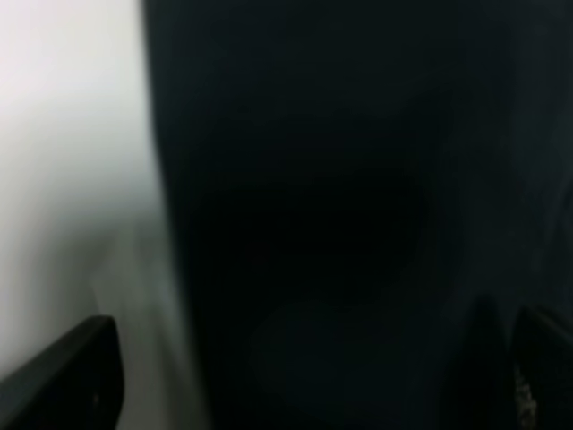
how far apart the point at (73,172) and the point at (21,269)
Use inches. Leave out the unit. 0.9
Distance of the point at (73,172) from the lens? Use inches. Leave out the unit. 4.6
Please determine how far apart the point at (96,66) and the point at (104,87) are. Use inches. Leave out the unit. 0.2
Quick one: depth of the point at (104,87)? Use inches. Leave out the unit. 4.8
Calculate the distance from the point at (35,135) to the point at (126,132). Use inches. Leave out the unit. 0.8
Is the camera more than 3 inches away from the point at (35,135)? Yes.
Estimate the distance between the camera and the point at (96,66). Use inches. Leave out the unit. 4.7
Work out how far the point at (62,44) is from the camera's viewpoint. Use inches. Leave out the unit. 4.5
